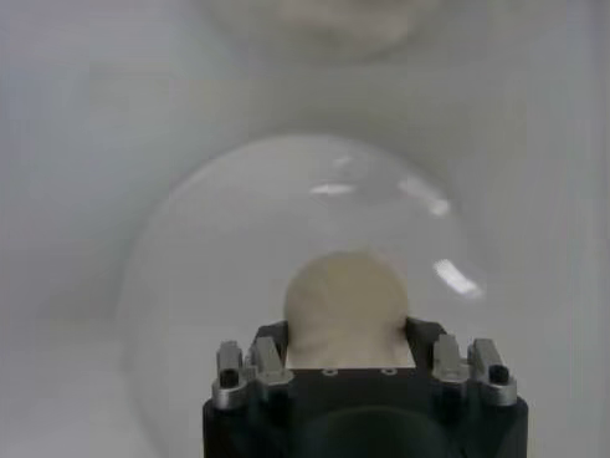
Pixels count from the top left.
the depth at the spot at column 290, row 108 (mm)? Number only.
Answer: 367
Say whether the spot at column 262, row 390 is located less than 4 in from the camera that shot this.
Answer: No.
